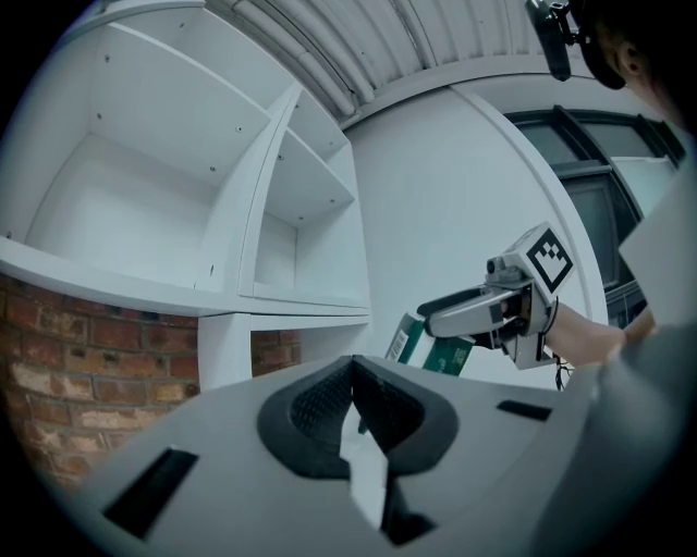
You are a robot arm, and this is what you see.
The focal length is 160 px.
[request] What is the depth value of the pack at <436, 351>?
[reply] roughly 151 mm
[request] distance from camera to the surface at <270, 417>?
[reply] roughly 44 mm
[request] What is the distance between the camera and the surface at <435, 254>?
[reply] roughly 654 mm
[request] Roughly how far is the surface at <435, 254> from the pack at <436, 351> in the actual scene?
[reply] roughly 602 mm
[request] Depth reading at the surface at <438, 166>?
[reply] roughly 711 mm
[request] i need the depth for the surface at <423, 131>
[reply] roughly 792 mm
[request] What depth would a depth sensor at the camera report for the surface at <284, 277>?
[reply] roughly 482 mm
